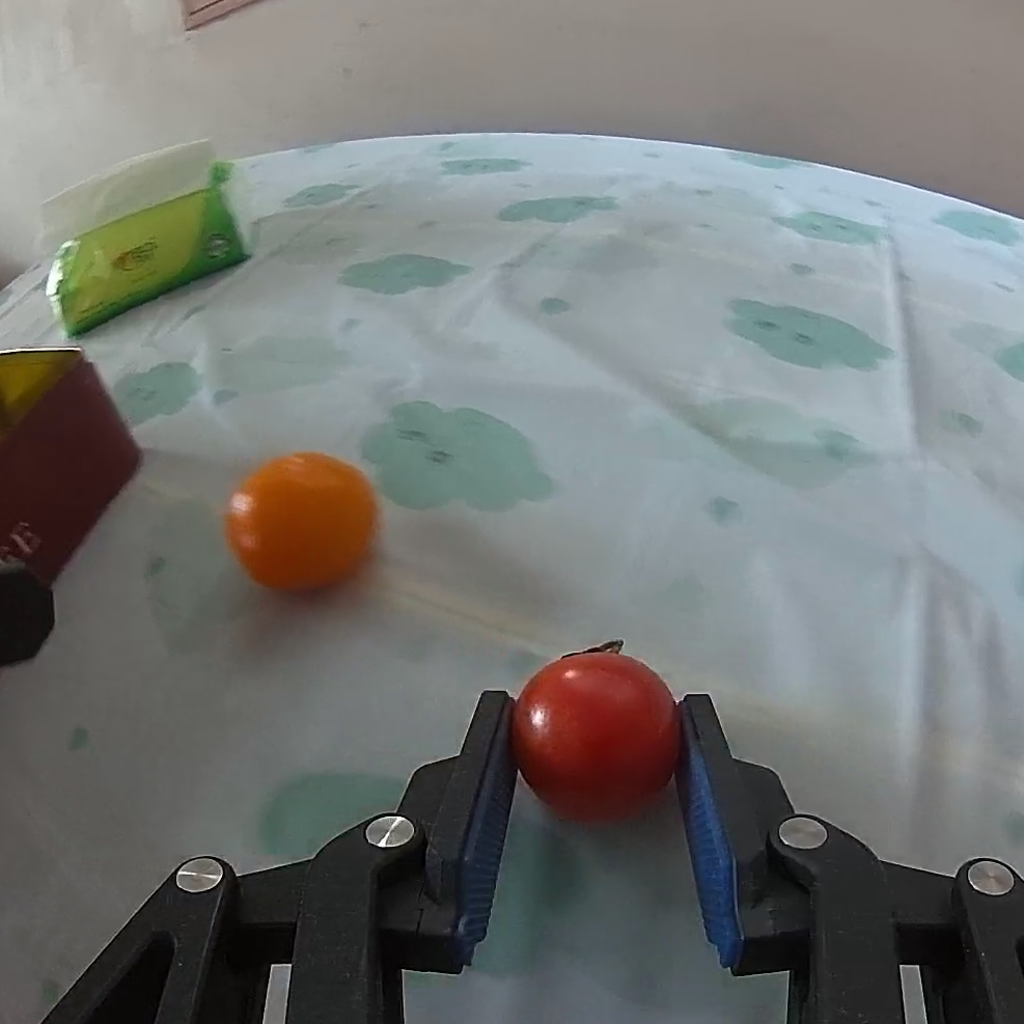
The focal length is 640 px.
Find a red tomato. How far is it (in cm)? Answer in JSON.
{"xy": [598, 734], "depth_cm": 10.1}
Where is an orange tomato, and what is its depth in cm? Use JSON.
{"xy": [304, 519], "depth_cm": 13.9}
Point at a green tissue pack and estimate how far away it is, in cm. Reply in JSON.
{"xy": [154, 223], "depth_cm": 27.1}
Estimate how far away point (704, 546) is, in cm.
16.2
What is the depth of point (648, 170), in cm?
36.7
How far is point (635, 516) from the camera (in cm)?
16.9
